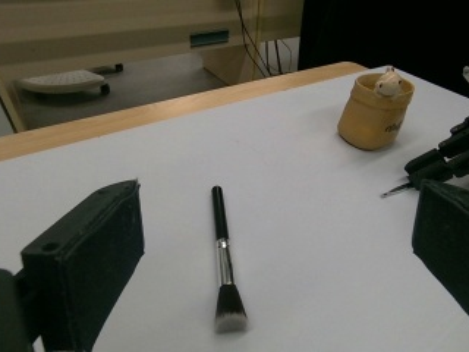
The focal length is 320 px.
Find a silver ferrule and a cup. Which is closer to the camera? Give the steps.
Silver ferrule: at (224, 260), depth ~ 26.2 cm
Cup: at (373, 113), depth ~ 38.8 cm
Compare the depths: 26.2 < 38.8
Closer: silver ferrule
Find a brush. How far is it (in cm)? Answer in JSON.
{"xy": [230, 319], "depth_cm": 22.1}
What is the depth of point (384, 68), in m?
0.659
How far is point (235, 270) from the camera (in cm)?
26.6
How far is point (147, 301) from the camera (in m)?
0.241
